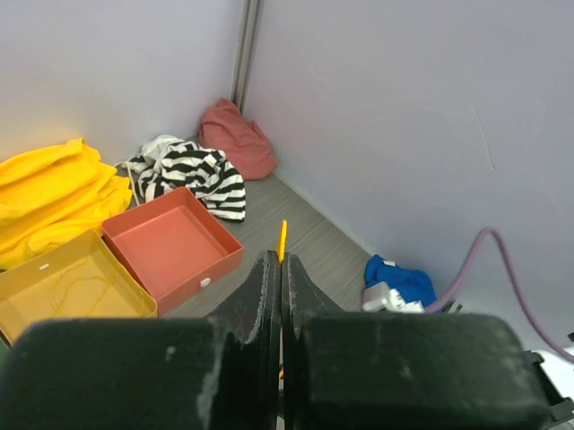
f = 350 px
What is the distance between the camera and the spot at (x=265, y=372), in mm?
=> about 57 mm
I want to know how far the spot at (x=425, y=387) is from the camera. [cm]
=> about 3.0 cm
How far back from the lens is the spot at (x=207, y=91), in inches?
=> about 33.7 in
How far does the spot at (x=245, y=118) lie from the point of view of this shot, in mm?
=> about 964 mm
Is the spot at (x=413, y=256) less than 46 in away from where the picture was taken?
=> yes
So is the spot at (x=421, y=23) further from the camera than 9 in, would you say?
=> yes
